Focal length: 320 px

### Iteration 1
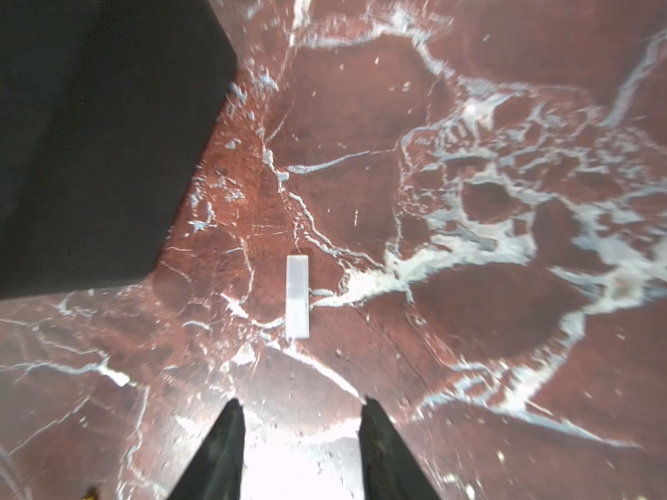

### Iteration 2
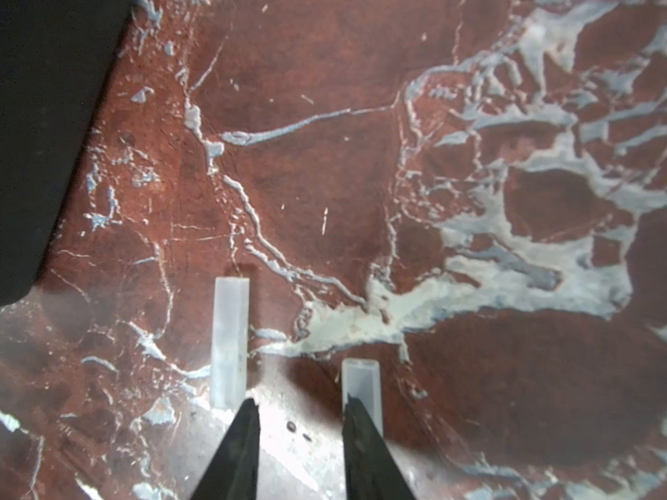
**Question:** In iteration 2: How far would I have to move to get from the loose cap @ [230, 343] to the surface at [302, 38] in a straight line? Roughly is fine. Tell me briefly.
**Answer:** About 10 cm apart.

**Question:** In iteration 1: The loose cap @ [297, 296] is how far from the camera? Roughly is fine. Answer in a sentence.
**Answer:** The depth is 17 cm.

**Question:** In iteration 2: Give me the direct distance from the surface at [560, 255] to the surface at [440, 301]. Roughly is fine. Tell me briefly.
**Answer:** Looks like 4 cm.

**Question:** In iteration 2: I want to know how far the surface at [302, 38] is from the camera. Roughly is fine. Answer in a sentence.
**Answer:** I'd say 10 cm.

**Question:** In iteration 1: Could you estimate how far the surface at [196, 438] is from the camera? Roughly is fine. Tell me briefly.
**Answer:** Close to 18 cm.

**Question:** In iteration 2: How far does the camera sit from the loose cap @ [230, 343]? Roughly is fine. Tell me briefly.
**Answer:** Estimated at 11 cm.

